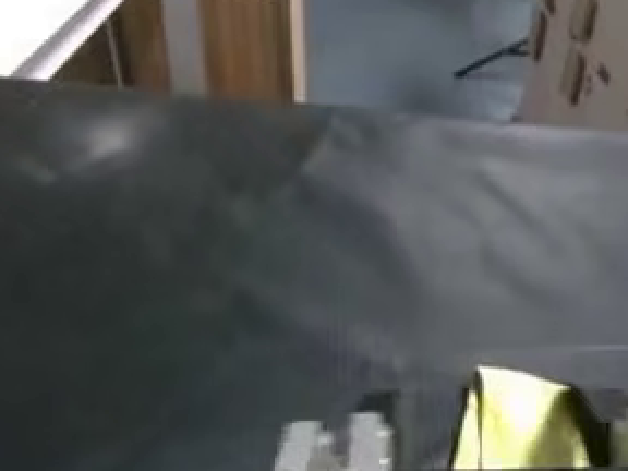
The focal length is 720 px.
Input: What is the distance between pixel x=284, y=254 and the black covering at x=208, y=269, measured point to point?
Output: Roughly 2.9 cm.
Input: Compared with pixel x=284, y=254, is pixel x=168, y=129 farther from the camera?
Output: Yep.
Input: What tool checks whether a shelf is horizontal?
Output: A spirit level
Input: Which of pixel x=73, y=421 and pixel x=376, y=247 is at the front, depth-wise?
Output: Pixel x=73, y=421.
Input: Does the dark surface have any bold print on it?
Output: No, it looks plain, with only soft creases and shiny patches.
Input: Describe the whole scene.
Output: A dark, slightly shiny and creased surface fills most of the view. Behind it are brown wood-like panels, a grey-blue floor and a pale tan object with dark slots or openings. At the bottom edge are blurry whitish-grey parts and a bright yellow piece.
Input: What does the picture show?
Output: A blurry close view of a dark, creased surface, with part of a room behind it and whitish and yellow pieces at the bottom edge.
